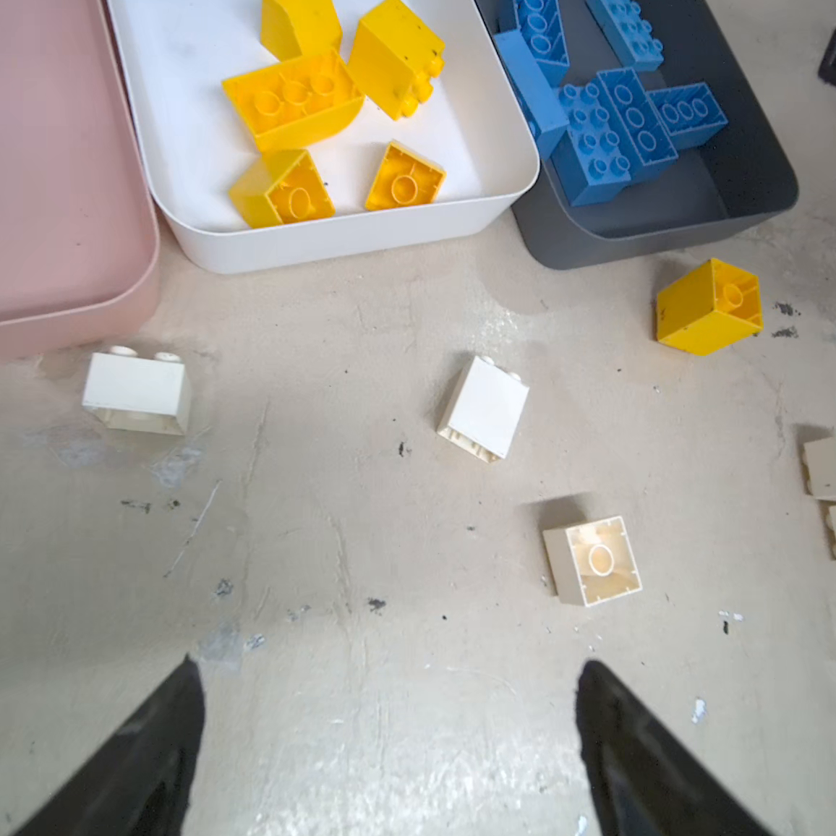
If you had to point to where the white tray located at (187, 29) is, would you point left or right of centre?
A) right B) left
Answer: B
Where should a robot be, left or right of the white tray located at (187, 29), to push it away from the side edge of the picture it's nearest?
A) left B) right
Answer: A
